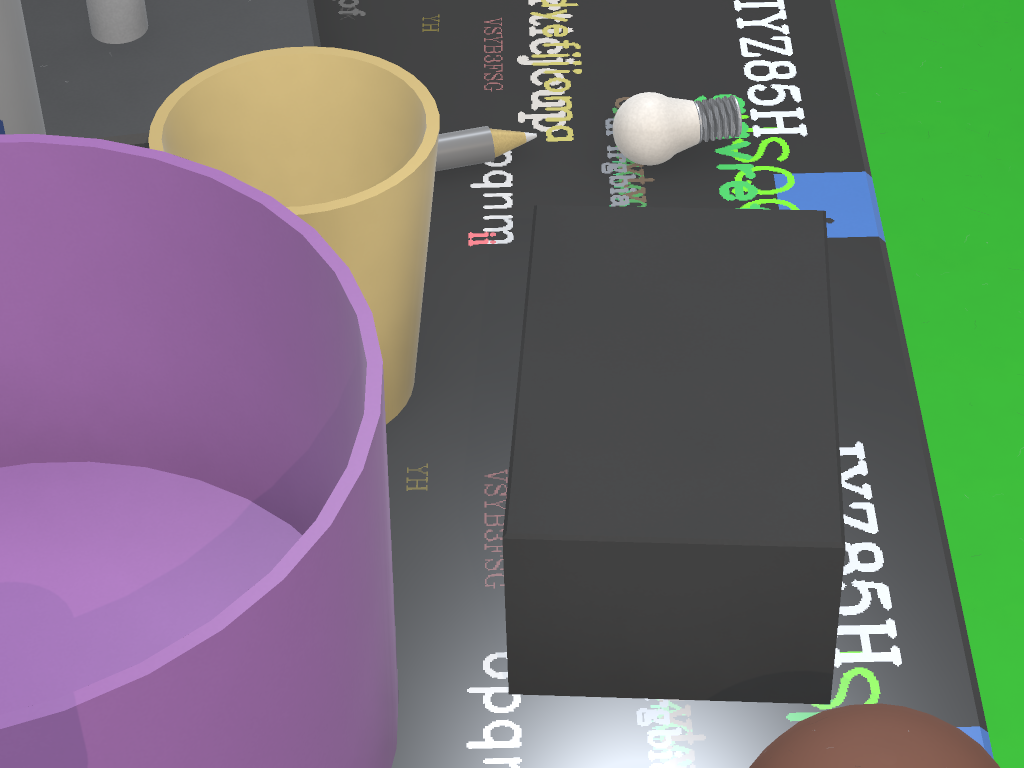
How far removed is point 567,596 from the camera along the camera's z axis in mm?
482

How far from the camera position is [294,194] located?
0.574 meters

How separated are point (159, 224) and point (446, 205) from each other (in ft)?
0.473

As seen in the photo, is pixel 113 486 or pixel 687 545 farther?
pixel 113 486

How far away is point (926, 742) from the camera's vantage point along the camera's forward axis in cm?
42.1

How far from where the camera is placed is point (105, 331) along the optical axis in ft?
1.738

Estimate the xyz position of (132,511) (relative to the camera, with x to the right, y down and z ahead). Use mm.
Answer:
(-88, 30, 544)

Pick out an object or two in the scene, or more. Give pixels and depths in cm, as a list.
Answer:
- bulb (671, 125): 63.4 cm

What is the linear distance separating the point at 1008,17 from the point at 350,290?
2.021 metres

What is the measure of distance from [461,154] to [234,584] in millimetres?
166

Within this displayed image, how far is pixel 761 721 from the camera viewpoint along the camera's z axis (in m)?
0.497

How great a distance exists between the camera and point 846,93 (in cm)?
67.0

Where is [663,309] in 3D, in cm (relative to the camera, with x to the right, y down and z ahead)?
(3.4, -1.7, 52.4)

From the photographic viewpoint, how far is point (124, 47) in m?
0.671

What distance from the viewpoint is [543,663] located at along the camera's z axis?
496 millimetres

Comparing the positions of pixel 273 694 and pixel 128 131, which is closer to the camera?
pixel 273 694

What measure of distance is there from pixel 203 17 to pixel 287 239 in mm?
222

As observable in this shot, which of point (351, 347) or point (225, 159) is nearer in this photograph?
point (351, 347)
